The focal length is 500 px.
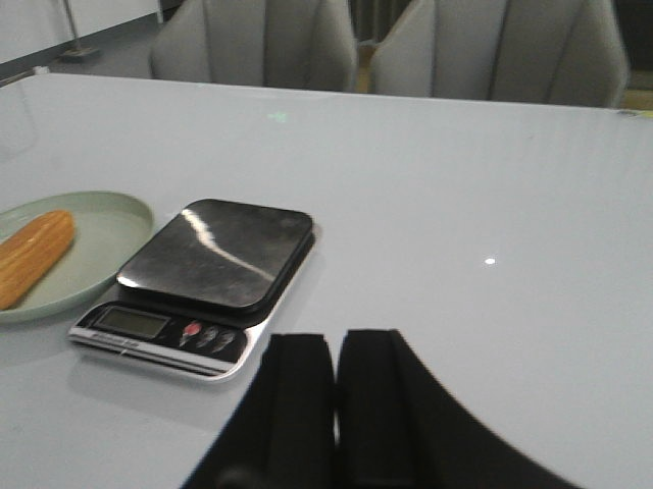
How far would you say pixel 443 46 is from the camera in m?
1.06

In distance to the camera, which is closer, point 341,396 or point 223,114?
point 341,396

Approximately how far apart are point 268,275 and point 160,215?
0.22 meters

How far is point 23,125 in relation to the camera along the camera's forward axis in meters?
0.83

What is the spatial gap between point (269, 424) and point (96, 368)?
0.36m

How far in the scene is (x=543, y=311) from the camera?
0.42 metres

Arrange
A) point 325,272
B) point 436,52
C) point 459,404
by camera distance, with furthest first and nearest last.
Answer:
point 436,52 → point 325,272 → point 459,404

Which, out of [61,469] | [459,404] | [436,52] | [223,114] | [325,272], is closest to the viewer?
[459,404]

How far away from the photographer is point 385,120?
77.7 cm

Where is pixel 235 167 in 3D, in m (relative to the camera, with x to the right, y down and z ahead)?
(-0.117, -0.086, 0.665)

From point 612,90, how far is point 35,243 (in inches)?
35.62

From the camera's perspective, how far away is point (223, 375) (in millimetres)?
348

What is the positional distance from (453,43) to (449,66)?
46mm

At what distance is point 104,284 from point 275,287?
15.1 centimetres

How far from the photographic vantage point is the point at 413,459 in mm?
73

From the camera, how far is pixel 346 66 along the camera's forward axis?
1.05 metres

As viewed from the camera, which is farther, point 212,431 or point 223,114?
point 223,114

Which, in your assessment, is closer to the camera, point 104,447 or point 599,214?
point 104,447

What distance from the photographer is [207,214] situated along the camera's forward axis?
1.625 ft

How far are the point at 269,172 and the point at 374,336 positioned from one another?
1.823ft

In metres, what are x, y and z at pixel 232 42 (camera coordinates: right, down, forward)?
(-0.215, -0.448, 1.189)

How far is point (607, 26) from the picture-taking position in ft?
2.92

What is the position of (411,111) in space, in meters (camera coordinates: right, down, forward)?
(0.140, -0.192, 0.799)
